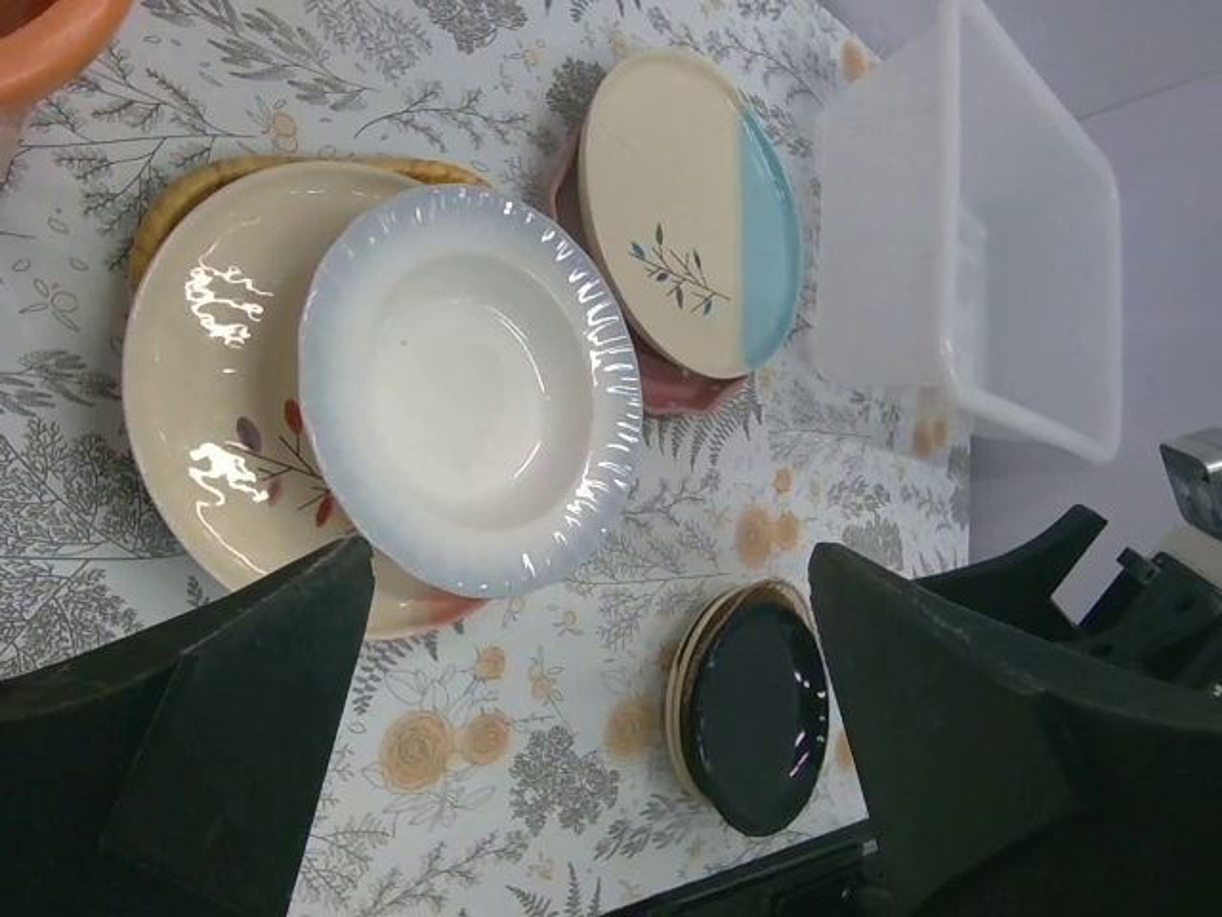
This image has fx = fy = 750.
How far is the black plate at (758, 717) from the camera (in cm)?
46.8
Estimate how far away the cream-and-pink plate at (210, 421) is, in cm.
30.3
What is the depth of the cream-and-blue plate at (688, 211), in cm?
46.0
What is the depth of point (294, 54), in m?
0.347
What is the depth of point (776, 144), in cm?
59.4
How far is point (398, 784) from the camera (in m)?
0.366
